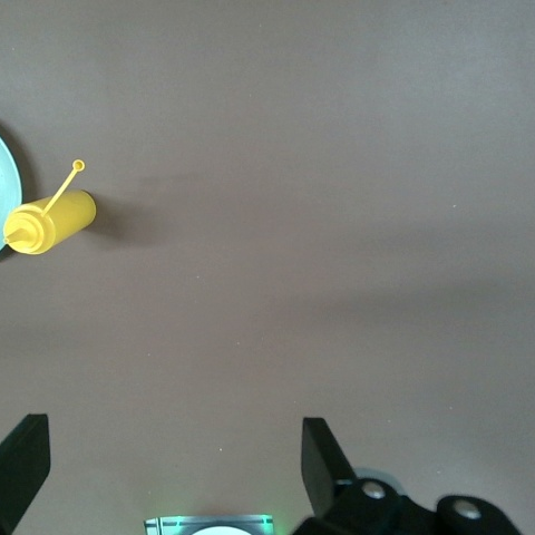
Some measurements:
remaining stroke from the fingertips to the yellow bottle: 0.234 metres
wrist-cam gripper alignment to the yellow bottle: 0.137 metres left, 0.075 metres up
